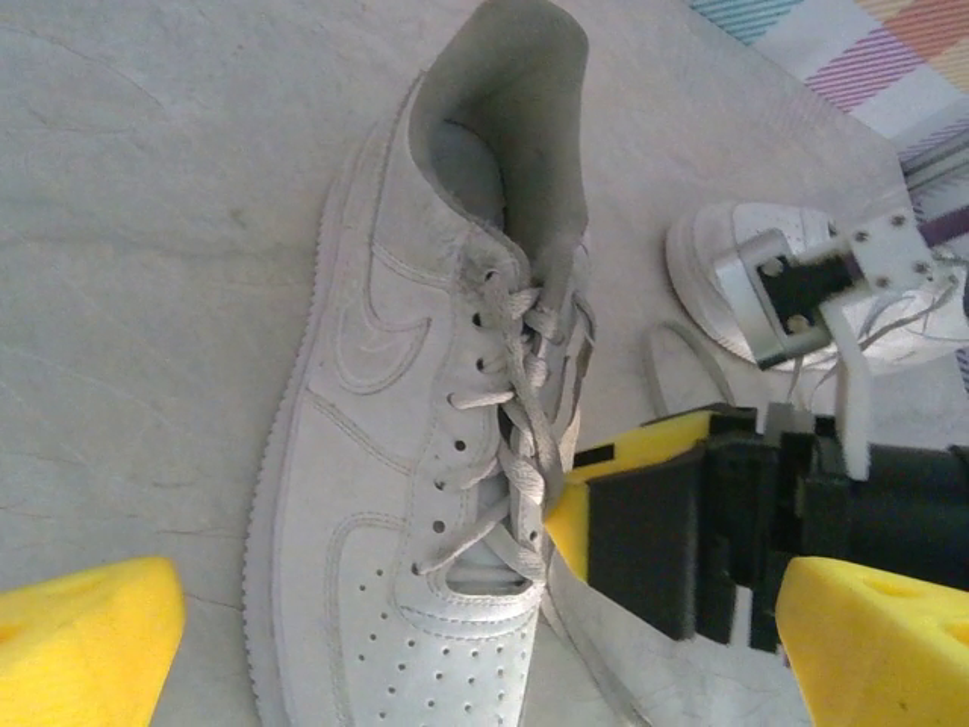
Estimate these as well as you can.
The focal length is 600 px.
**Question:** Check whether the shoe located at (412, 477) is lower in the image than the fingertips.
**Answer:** no

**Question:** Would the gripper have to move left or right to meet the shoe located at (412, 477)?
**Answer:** left

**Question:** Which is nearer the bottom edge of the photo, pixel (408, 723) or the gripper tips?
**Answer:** pixel (408, 723)

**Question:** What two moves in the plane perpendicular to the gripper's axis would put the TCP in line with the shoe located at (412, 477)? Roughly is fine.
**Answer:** left by 2 centimeters / down by 4 centimeters

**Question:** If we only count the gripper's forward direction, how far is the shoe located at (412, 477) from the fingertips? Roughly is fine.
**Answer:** approximately 8 centimeters

